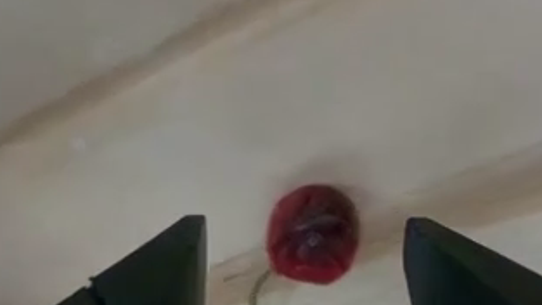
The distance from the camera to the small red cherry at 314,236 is 0.117 meters.
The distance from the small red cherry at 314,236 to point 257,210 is 0.019 meters.
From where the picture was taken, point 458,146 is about 0.118 meters away.
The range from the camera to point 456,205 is 0.128 meters.
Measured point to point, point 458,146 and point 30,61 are 0.089 meters apart.
